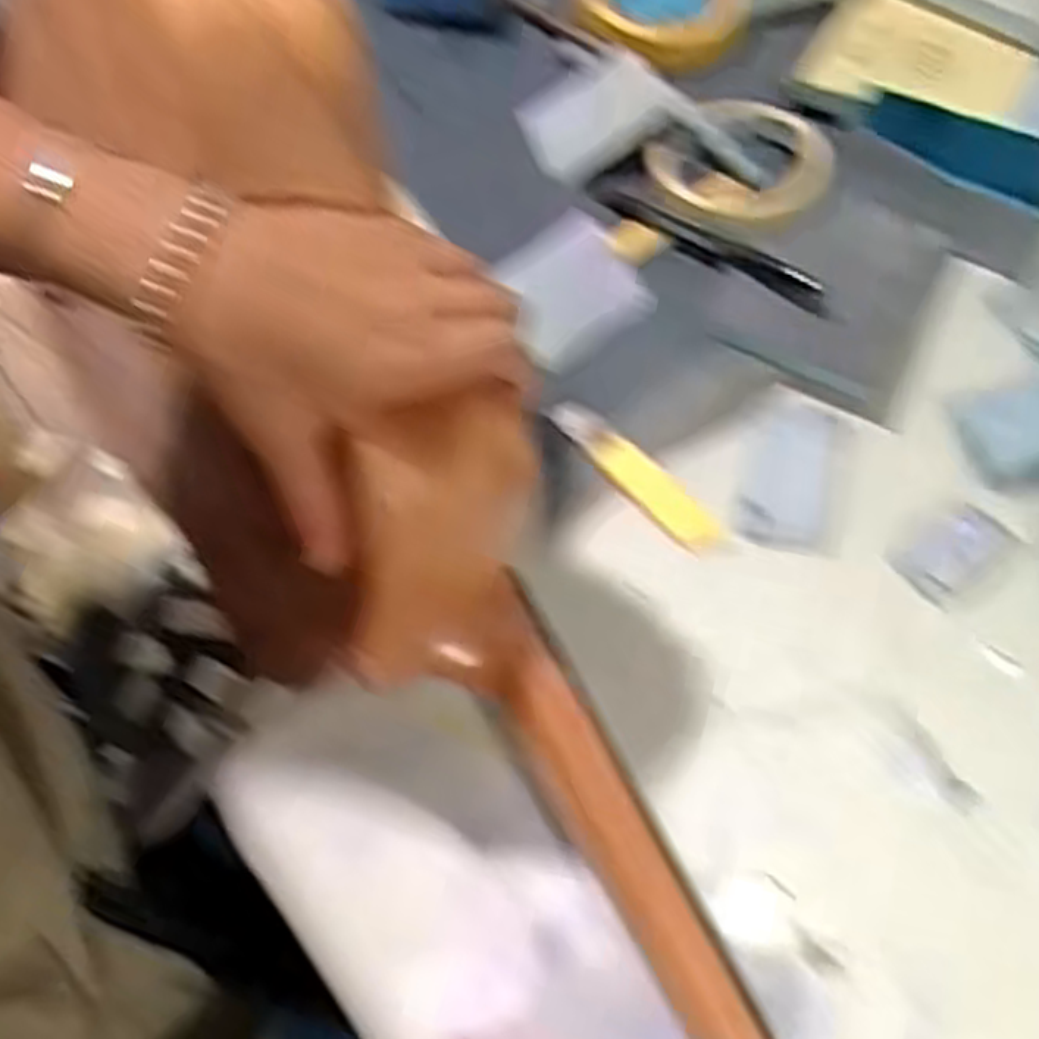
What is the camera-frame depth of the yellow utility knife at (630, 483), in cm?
57.1
